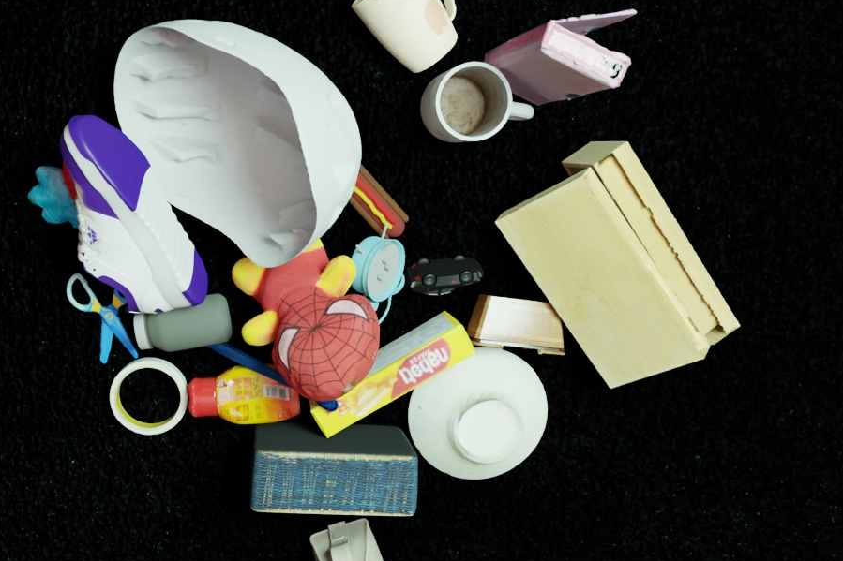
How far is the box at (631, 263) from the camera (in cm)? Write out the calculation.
Opposite edges: (565, 159), (698, 361)
True span across the line of sight ≈ 27.6 cm
Span in the image = √((698 − 565)² + (361 − 159)²) = 242 px
Focal length ≈ 860 px
Distance = focal length × true span / span in the image = 860 × 27.6 / 242 = 98.1 cm
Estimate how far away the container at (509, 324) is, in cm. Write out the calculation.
Opposite edges: (467, 324), (563, 336)
True span across the line of sight ≈ 11.7 cm
Span in the image = √((563 − 467)² + (336 − 324)²) = 97 px
Distance = focal length × true span / span in the image = 860 × 11.7 / 97 = 103.7 cm
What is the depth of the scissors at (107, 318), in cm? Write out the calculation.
Opposite edges: (73, 274), (136, 358)
True span across the line of sight ≈ 12.6 cm
Span in the image = √((136 − 73)² + (358 − 274)²) = 105 px
Distance = focal length × true span / span in the image = 860 × 12.6 / 105 = 103.2 cm
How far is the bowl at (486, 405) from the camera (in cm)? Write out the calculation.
Opposite edges: (407, 411), (548, 411)
True span across the line of sight ≈ 17.2 cm
Span in the image = 548 − 407 = 141 px
Distance = focal length × true span / span in the image = 860 × 17.2 / 141 = 104.9 cm
